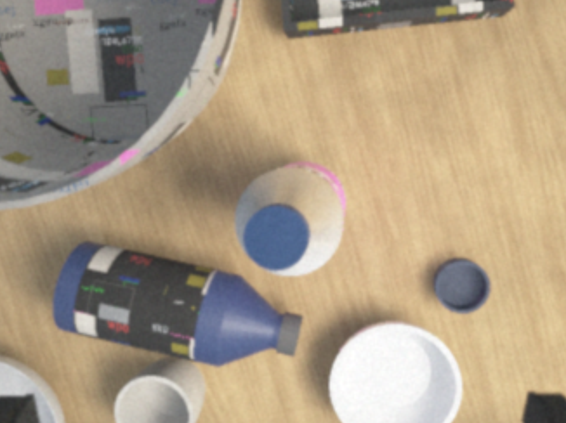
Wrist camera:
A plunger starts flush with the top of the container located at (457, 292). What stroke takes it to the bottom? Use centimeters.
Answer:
1.3
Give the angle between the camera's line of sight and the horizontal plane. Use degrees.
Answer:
80
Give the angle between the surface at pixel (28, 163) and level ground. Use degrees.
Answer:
78
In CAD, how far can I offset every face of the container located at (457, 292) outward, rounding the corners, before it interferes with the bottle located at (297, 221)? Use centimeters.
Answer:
8.0
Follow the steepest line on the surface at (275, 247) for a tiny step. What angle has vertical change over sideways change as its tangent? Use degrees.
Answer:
0
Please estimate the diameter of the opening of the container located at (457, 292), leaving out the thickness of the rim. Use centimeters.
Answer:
3.4
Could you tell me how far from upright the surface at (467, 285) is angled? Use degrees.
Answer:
90
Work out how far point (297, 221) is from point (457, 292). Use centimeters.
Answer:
21.0
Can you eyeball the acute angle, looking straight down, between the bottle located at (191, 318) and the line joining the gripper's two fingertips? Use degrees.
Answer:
11
